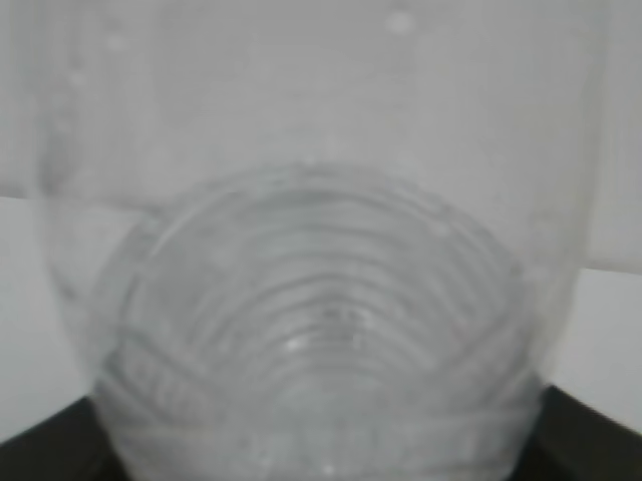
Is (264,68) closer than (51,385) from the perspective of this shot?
No

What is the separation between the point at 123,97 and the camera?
38.7 centimetres

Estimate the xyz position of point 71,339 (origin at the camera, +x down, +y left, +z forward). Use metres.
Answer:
(0.071, 0.152, 0.299)

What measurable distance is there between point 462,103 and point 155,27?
0.236 meters

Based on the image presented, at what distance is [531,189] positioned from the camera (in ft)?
1.307

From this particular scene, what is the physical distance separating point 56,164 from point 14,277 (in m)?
0.110

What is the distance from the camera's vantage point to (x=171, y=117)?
387mm

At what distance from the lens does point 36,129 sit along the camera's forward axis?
0.410 metres

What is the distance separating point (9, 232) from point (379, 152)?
0.293 meters

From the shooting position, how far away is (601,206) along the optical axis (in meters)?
0.398

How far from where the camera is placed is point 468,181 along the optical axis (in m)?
0.400

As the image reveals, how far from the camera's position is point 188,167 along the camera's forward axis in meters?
0.400

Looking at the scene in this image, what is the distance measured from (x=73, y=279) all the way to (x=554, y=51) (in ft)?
1.218

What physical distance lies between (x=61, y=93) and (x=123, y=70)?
0.187ft

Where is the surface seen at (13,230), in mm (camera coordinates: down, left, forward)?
(7, 241, 386)

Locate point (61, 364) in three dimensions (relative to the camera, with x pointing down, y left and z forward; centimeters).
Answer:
(8.1, 14.9, 28.3)

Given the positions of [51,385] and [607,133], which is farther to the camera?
[607,133]

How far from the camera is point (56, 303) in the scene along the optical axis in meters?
0.324

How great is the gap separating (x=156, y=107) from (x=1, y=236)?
0.153 meters

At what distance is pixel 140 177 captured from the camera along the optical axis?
1.323ft
